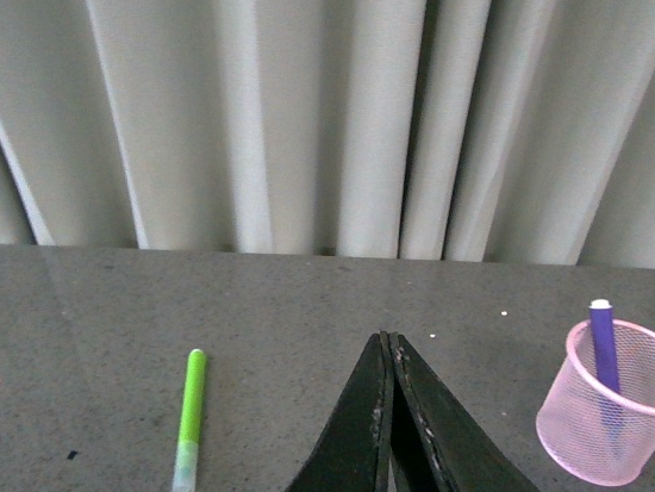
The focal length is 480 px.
- Quick one: the spot at (188, 491) or the spot at (76, 281), which is farther out from the camera?
- The spot at (76, 281)
- I want to know how far the spot at (70, 297) is from the camera.
- 52.4 cm
- Which lies at the greater depth: the spot at (510, 210) or the spot at (413, 428)?
- The spot at (510, 210)
- Camera distance of the spot at (299, 32)?
- 47.4 cm
- Does the spot at (381, 427) fall at a range of less than 3 cm from the camera?
- No
- Not the pixel distance, the real one: how far is the spot at (76, 281) from the spot at (299, 32)?
- 37.0 cm
